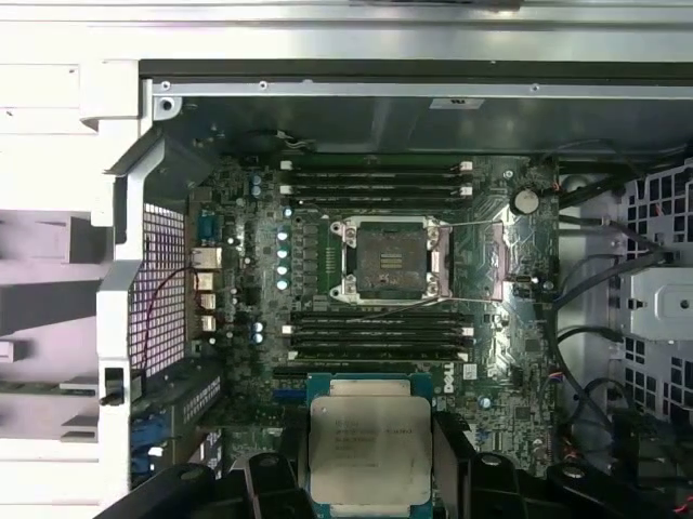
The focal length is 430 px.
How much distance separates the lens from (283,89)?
21.8 centimetres

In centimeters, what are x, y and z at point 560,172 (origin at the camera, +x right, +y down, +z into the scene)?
(19.2, -8.3, 38.0)

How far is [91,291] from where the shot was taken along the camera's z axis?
349 millimetres

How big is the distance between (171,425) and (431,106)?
252 millimetres

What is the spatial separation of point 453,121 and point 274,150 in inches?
5.98

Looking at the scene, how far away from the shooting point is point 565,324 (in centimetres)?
37.9

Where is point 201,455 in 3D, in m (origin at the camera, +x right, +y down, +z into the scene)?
(-0.109, 0.145, 0.324)

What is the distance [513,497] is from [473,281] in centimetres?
28.4

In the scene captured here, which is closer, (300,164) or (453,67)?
(453,67)

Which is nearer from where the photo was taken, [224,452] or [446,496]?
[446,496]

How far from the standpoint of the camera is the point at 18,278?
1.254 feet

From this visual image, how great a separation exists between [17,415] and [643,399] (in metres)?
0.54

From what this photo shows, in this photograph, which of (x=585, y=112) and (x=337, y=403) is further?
(x=585, y=112)

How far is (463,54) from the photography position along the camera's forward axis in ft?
1.27

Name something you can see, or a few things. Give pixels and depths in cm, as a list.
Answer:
- cpu (368,441): 15.1 cm

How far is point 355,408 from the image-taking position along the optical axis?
15.2 cm

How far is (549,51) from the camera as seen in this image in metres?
0.39

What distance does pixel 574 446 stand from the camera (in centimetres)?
36.8
